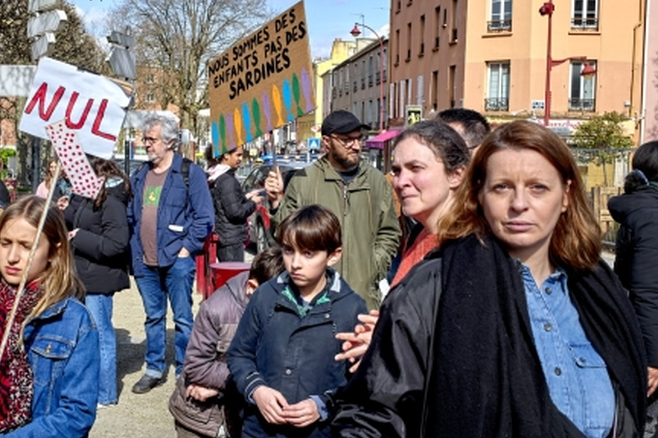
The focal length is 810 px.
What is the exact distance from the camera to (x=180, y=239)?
6826 mm

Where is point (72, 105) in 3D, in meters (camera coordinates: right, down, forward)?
(-1.08, -0.48, 3.35)

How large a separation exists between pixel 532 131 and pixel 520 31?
3836cm

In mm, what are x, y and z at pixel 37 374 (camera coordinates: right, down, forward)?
(-995, 533, 2715)

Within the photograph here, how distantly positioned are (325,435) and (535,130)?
5.71ft

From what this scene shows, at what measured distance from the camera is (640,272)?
423 cm

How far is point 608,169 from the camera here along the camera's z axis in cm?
2161

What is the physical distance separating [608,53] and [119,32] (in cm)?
3275

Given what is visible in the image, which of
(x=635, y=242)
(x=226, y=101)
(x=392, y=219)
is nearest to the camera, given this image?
(x=635, y=242)

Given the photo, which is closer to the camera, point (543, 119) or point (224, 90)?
point (224, 90)

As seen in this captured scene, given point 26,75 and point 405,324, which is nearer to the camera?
point 405,324

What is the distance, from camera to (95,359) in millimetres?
2806

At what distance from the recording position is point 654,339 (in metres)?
4.24

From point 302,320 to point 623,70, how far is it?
39001 millimetres

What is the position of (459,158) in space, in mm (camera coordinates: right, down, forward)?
(501, -232, 3142)

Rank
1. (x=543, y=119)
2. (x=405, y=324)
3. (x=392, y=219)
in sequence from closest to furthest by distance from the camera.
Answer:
1. (x=405, y=324)
2. (x=392, y=219)
3. (x=543, y=119)

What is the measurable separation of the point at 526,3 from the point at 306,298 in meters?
37.5

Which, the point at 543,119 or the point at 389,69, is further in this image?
the point at 389,69

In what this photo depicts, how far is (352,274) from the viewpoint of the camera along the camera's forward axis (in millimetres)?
5164

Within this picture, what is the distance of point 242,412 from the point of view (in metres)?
3.55

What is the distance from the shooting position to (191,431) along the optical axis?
3762 millimetres

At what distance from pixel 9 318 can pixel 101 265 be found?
3791 mm

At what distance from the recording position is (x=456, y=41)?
4160 cm
